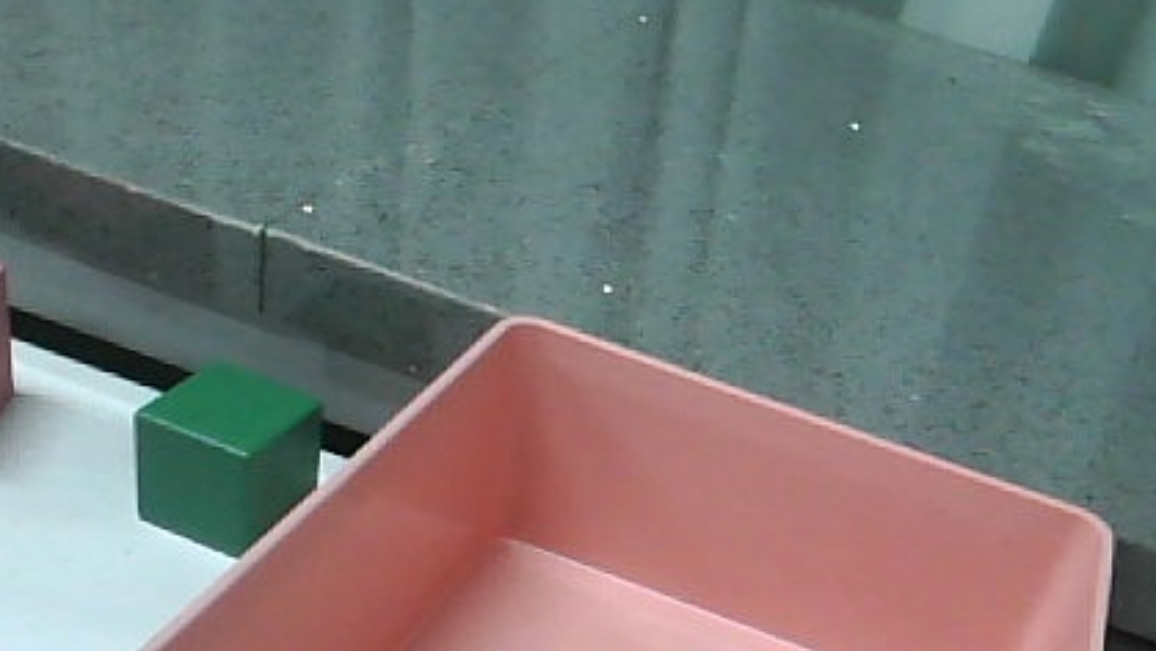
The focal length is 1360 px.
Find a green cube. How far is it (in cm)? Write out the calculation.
Pixel: (230, 437)
Endpoints: (190, 539), (253, 377)
Size in pixels = √((253 - 190)² + (539 - 377)²) = 174 px
True size ≈ 6.7 cm
Distance from the camera = focal length · true size / size in pixels = 1360 · 6.7 / 174 = 52.4 cm
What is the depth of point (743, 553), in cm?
53.6
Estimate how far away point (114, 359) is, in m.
0.606
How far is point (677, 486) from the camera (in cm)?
53.0
